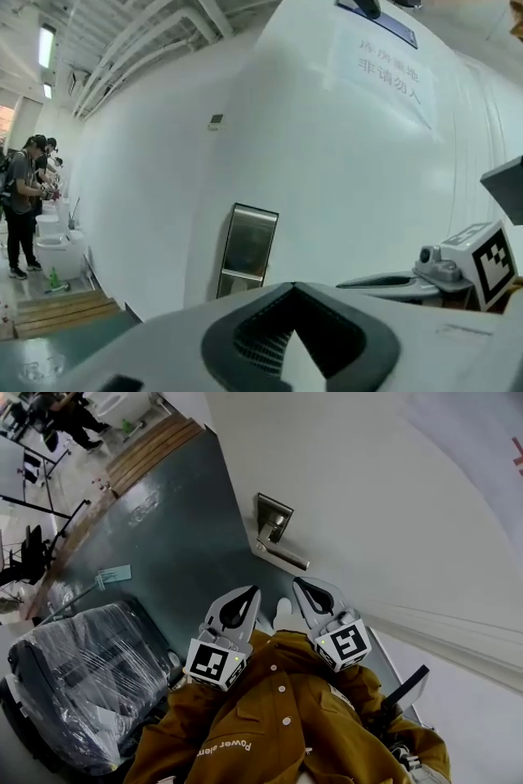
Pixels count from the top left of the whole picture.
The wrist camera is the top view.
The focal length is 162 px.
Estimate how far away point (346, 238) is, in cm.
23.6
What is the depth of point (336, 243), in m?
0.234
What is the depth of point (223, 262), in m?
0.201
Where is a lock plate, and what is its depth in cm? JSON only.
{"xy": [246, 251], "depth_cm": 20.5}
